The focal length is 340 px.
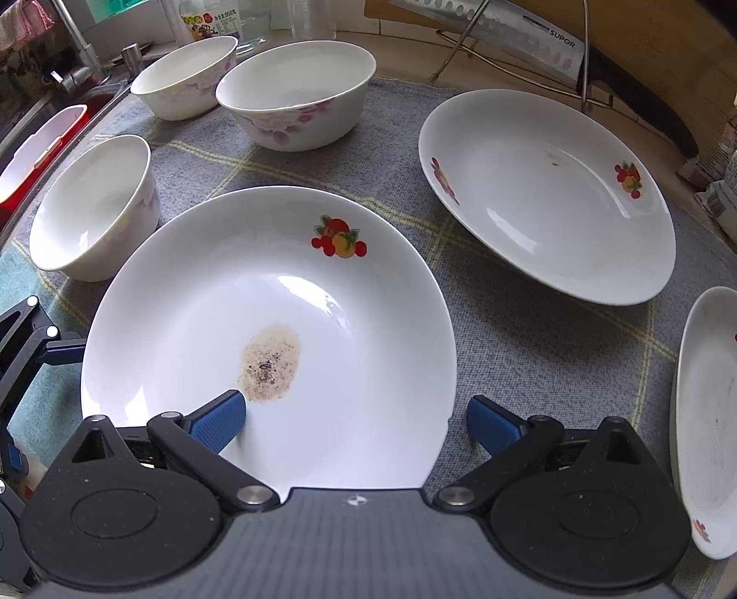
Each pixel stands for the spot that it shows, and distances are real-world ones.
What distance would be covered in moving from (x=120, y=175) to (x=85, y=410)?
0.547ft

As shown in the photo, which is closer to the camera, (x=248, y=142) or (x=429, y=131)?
(x=429, y=131)

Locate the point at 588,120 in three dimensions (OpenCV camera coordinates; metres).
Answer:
(0.177, -0.150, 0.187)

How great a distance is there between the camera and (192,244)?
16.8 cm

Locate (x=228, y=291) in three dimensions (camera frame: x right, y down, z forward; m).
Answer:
(-0.068, -0.013, 0.174)

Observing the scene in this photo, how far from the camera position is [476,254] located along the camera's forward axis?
183mm

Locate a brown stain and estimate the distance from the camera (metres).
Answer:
[269, 364], 0.159 metres

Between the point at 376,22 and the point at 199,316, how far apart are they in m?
0.386

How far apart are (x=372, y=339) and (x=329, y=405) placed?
0.117 feet

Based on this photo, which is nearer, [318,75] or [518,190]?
[518,190]

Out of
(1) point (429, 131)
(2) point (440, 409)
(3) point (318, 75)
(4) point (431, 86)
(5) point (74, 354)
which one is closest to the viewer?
(2) point (440, 409)

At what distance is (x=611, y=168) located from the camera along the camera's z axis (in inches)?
7.36

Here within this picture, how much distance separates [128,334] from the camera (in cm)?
15.5

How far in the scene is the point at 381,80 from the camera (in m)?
0.255

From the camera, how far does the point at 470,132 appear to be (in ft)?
0.662

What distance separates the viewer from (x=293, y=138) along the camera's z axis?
192 millimetres

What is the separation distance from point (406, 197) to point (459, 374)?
0.369 ft

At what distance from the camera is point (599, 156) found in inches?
7.50
